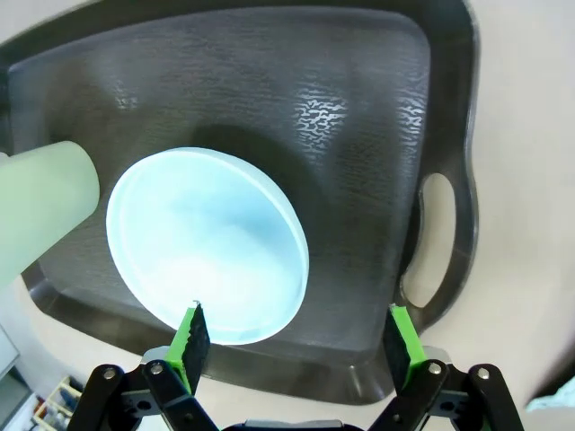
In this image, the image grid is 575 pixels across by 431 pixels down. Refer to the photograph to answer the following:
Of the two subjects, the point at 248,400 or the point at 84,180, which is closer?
the point at 84,180

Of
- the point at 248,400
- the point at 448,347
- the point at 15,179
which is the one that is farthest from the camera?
the point at 248,400

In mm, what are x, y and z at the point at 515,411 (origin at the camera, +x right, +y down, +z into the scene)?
(71, 56, 68)

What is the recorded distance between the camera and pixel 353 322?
222 mm

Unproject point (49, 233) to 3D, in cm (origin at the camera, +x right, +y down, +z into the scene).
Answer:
(-15.1, 0.6, 17.9)

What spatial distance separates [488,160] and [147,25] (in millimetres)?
212

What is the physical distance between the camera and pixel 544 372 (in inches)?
7.44

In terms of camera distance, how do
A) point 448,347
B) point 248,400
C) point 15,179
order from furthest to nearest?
point 248,400
point 448,347
point 15,179

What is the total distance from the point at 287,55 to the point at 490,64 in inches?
4.21

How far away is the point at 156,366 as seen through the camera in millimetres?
94

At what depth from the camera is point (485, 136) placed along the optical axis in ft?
0.467

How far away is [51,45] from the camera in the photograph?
189 millimetres

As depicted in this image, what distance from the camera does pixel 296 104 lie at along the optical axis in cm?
16.9

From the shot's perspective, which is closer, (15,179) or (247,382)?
(15,179)

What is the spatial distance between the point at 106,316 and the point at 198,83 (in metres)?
0.253

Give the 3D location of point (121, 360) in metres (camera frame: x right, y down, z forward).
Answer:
(-0.188, 0.161, 0.337)

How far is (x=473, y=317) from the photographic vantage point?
0.189 metres

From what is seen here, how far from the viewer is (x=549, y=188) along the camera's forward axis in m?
0.138

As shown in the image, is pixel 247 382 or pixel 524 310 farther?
pixel 247 382

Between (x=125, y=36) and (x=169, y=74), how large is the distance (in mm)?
45

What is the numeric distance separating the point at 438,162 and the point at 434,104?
0.099 feet

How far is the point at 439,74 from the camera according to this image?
0.447 feet

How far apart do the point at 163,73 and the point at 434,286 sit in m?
0.217
